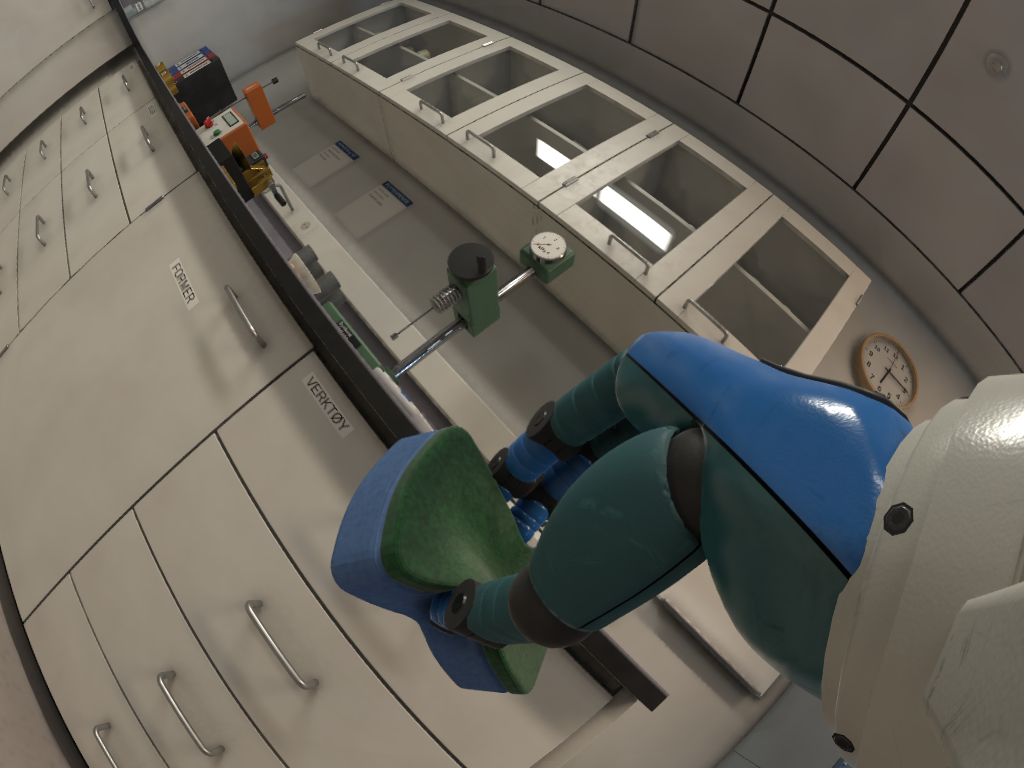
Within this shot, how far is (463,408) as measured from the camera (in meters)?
1.276

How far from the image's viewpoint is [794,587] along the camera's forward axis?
0.052 meters

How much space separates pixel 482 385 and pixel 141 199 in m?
1.021

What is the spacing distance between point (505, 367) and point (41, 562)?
48.37 inches

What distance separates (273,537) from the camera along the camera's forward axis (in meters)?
0.535

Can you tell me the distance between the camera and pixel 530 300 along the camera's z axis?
1.472 meters

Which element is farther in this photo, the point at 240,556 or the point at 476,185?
the point at 476,185

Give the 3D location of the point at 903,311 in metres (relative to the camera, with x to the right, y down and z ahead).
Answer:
(1.592, -0.295, 1.489)

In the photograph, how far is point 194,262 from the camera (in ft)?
2.333

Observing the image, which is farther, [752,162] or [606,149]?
[752,162]

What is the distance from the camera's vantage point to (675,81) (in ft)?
5.814

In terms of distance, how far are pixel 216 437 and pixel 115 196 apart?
0.775m

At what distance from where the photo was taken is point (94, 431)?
584 mm

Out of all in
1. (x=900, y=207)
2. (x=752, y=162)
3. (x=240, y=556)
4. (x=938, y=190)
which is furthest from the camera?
(x=752, y=162)

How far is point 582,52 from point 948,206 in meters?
1.836

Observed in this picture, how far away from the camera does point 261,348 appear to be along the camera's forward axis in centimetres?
64.0

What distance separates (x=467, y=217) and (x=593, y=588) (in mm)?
1626

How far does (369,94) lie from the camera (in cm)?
149.2

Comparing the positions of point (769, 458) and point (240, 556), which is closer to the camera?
point (769, 458)

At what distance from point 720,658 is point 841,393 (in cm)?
127.3

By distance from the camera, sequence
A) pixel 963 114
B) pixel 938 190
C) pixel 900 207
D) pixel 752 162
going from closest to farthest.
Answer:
pixel 963 114, pixel 938 190, pixel 900 207, pixel 752 162

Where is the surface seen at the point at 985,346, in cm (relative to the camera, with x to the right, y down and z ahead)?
(190.0, -15.0, 125.9)

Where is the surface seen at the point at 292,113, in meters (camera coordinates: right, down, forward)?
(-1.074, -1.324, 1.929)
